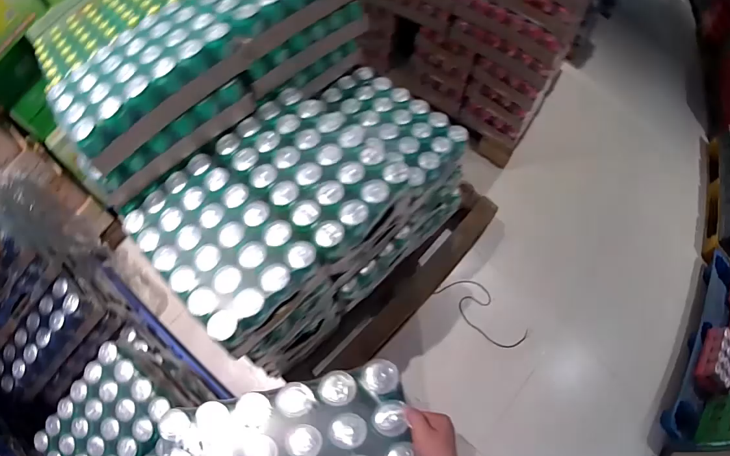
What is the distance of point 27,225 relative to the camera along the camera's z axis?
83.4 centimetres

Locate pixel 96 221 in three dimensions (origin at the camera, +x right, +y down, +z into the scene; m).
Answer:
(-1.019, -0.046, 1.294)

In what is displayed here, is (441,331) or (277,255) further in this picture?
(441,331)

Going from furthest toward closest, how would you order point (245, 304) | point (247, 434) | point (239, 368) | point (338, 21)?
point (239, 368) > point (338, 21) > point (245, 304) > point (247, 434)

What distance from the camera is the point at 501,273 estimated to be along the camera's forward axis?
1549 mm

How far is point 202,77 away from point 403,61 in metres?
1.189

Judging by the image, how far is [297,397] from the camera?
0.546 meters

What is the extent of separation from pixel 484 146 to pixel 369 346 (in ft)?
3.318

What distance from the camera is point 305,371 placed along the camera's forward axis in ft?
4.106

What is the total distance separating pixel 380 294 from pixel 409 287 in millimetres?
134

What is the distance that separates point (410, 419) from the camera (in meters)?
0.522

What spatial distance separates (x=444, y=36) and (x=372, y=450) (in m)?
1.450

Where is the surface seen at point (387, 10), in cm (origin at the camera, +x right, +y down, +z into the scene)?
(14.4, -91.2, 152.6)

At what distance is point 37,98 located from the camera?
975 mm

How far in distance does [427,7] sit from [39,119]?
4.917 feet

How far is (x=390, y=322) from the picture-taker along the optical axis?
138.2cm

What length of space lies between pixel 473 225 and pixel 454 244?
0.421 feet

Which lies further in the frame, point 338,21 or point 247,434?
point 338,21

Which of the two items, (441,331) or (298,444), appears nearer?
(298,444)

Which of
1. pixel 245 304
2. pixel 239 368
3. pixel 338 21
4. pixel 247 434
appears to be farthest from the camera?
pixel 239 368

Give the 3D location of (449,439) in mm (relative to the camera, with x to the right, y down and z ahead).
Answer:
(128, 276, 481)

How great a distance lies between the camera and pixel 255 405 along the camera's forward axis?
0.536 m

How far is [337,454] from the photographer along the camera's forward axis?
20.23 inches
